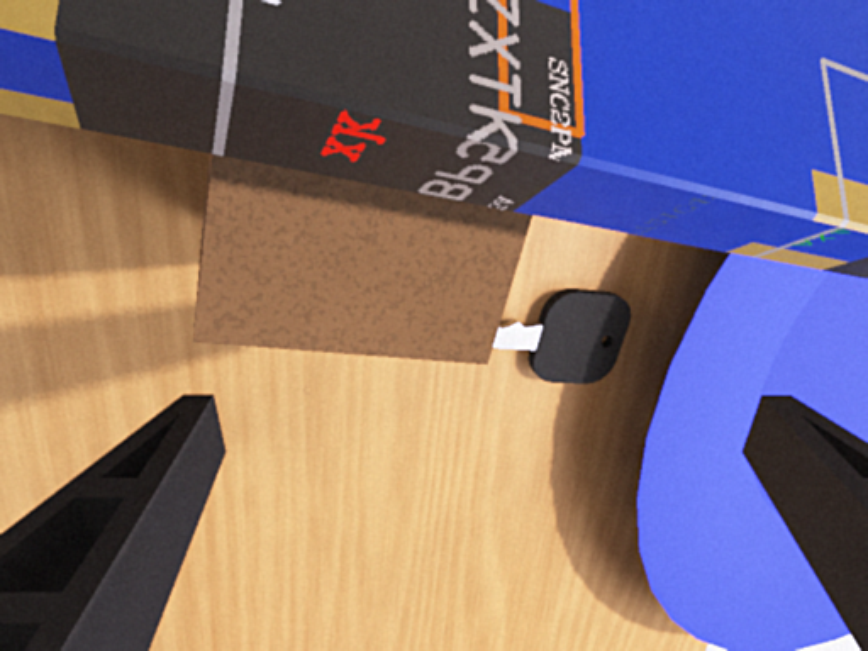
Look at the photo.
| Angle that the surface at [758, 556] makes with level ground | 16 deg |
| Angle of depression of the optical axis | 59 deg |
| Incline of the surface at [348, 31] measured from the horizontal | 36 deg |
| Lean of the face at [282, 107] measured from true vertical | 36 deg |
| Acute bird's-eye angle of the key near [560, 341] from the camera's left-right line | 12 deg |
